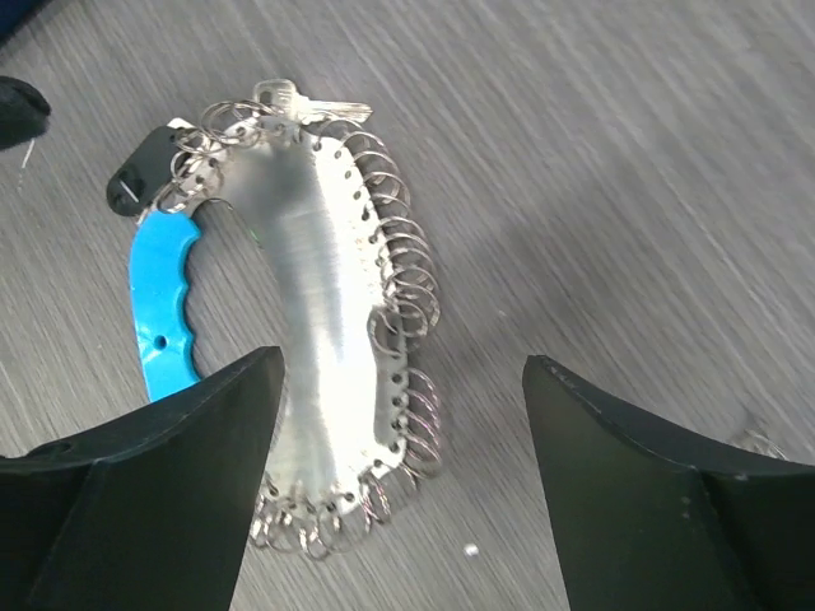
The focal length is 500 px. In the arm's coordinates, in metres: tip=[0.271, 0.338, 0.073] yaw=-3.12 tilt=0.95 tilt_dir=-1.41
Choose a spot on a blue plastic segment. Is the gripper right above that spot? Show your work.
Blue plastic segment: at (166, 238)
Going straight down, the gripper lands at: (427, 357)
Offset right in the picture ≈ -0.116 m
Offset up in the picture ≈ 0.051 m
Picture right, in the arm's axes = (cos(yaw), sin(yaw)) = (cos(-3.12), sin(-3.12)) = (-1.000, -0.022)
Picture up, in the arm's axes = (-sin(yaw), cos(yaw)) = (0.022, -1.000)
Move = offset right × picture right + offset up × picture up = -0.116 × (-1.000, -0.022) + 0.051 × (0.022, -1.000) = (0.117, -0.048) m
Goal = tip + move = (0.271, 0.338) + (0.117, -0.048) = (0.388, 0.290) m
Distance to move = √(0.117² + (-0.048)²) = 0.126 m
Lined up (within 0.02 m)? 0.126 ≥ 0.02, so no
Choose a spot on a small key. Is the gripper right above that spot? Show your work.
Small key: at (278, 92)
Going straight down, the gripper lands at: (427, 357)
Offset right in the picture ≈ -0.067 m
Offset up in the picture ≈ 0.114 m
Picture right, in the arm's axes = (cos(yaw), sin(yaw)) = (cos(-3.12), sin(-3.12)) = (-1.000, -0.022)
Picture up, in the arm's axes = (-sin(yaw), cos(yaw)) = (0.022, -1.000)
Move = offset right × picture right + offset up × picture up = -0.067 × (-1.000, -0.022) + 0.114 × (0.022, -1.000) = (0.070, -0.113) m
Goal = tip + move = (0.271, 0.338) + (0.070, -0.113) = (0.341, 0.225) m
Distance to move = √(0.070² + (-0.113)²) = 0.133 m
Lined up (within 0.02 m)? 0.133 ≥ 0.02, so no
